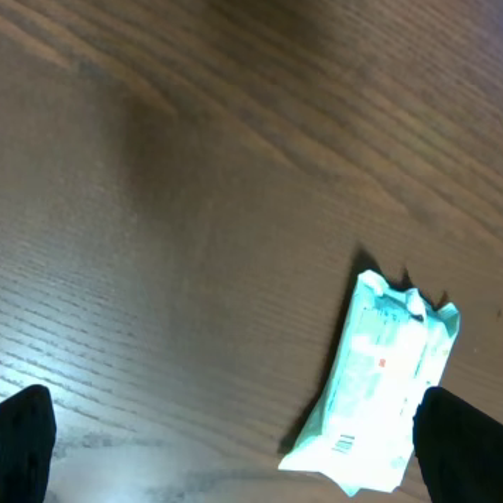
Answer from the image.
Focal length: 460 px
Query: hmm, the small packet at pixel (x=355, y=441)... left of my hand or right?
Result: Right.
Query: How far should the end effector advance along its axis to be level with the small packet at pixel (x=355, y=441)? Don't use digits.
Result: Thirteen centimetres.
